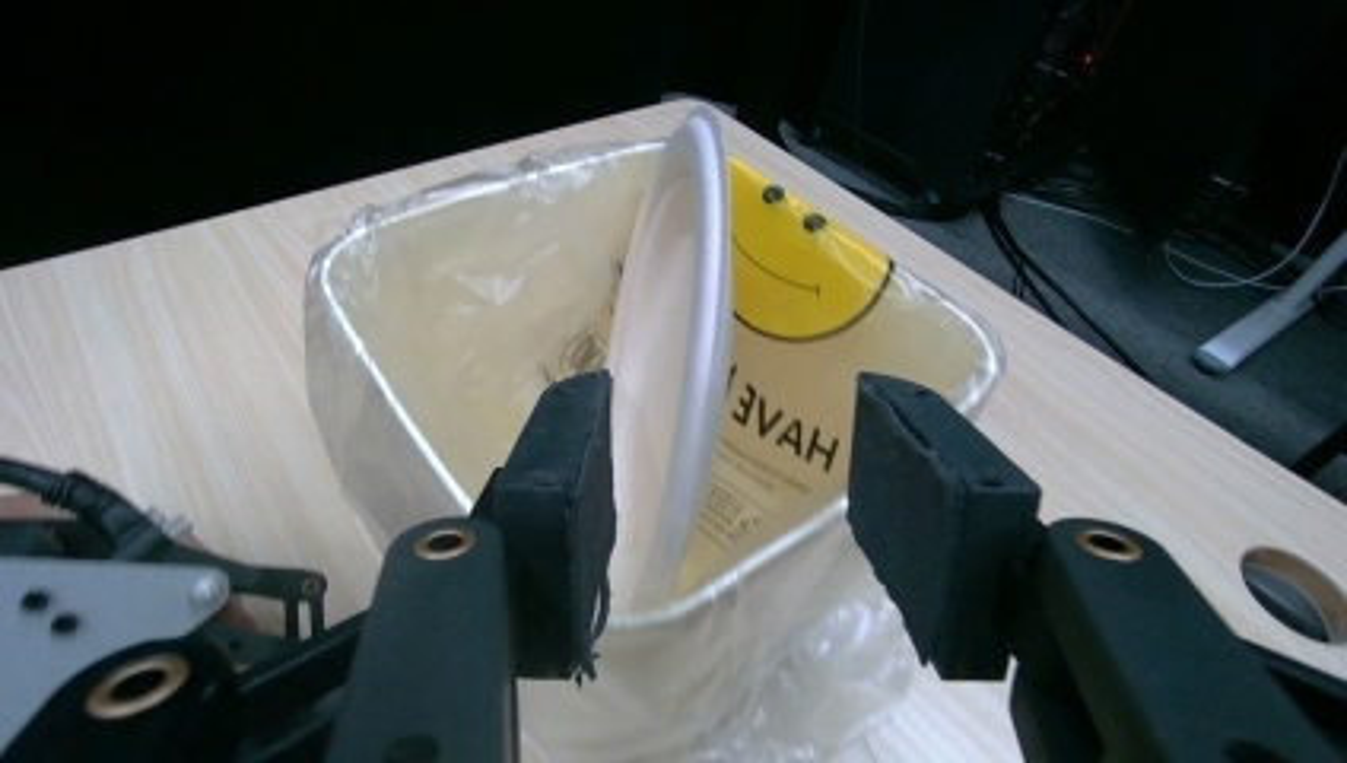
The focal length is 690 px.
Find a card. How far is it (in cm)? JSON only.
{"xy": [802, 300], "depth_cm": 24.2}
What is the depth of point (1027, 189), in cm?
190.6
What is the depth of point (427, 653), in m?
0.054
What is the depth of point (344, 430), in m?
0.191
